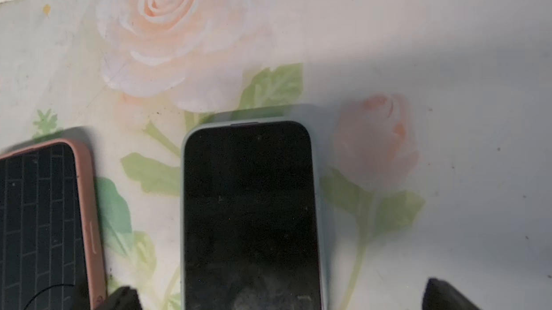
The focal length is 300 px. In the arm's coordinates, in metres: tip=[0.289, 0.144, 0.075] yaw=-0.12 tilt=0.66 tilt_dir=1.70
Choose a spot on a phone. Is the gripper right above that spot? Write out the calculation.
Phone: pixel (254, 289)
Spot straight below the gripper: (296, 254)
Error right in the image: about -0.021 m
Error up in the image: about -0.017 m
Image right, in the arm's axes = (cos(yaw), sin(yaw)) = (cos(-0.12), sin(-0.12)) = (0.993, -0.120)
Image up, in the arm's axes = (-sin(yaw), cos(yaw)) = (0.120, 0.993)
Move = error right * image right + error up * image up = -0.021 * (0.993, -0.120) + (-0.017) * (0.120, 0.993) = (-0.023, -0.014) m
Target = tip + move = (0.289, 0.144) + (-0.023, -0.014) = (0.266, 0.130) m
Length of the move = sqrt((-0.023)^2 + (-0.014)^2) = 0.027 m
Lined up (within 0.02 m)? 0.027 >= 0.02, so no
